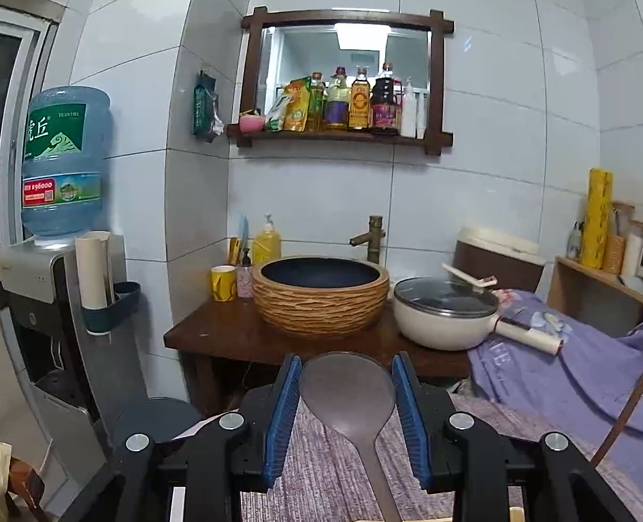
The camera is separated from the spot at (162, 448) by 6.8 cm.
The spot at (574, 241) has a depth from the camera of 96.1 cm.
When the spot at (245, 231) and the spot at (530, 419) are compared by camera distance, the farther is the spot at (245, 231).
